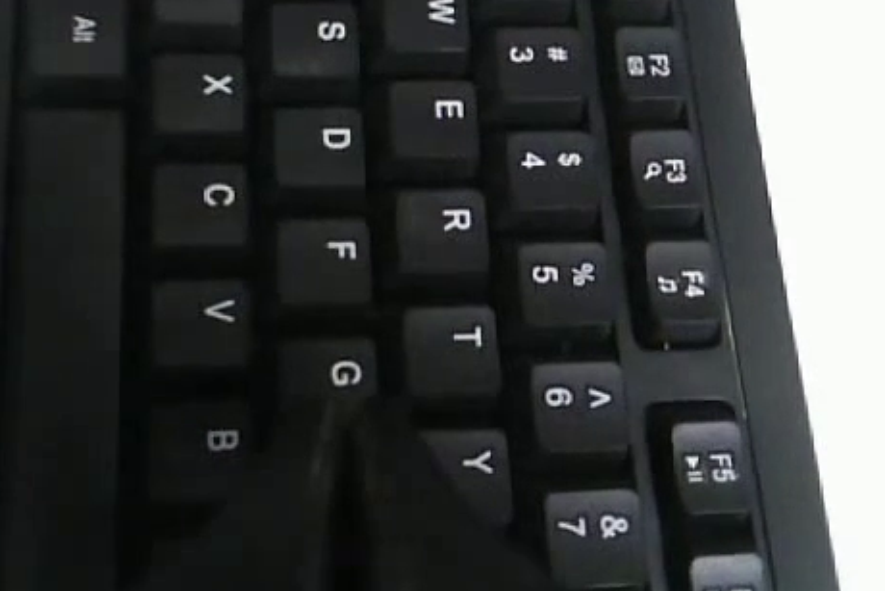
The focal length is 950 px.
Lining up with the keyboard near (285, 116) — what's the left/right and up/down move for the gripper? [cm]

0.9 to the left, 4.0 up

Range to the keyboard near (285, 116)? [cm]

15.3

